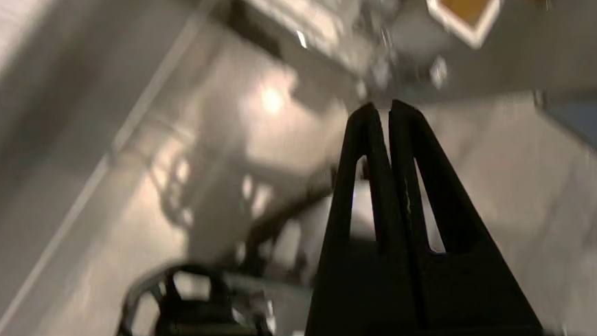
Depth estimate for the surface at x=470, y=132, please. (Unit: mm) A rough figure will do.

1097

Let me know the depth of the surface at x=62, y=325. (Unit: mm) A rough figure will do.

997

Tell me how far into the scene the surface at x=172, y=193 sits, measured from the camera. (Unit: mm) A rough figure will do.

1011

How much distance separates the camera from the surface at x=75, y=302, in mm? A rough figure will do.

996

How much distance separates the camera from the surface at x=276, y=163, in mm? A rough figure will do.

1038

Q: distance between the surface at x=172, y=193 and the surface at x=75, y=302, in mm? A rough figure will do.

291

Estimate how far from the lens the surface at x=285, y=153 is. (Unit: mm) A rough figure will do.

1037

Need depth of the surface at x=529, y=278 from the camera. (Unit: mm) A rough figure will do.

1180

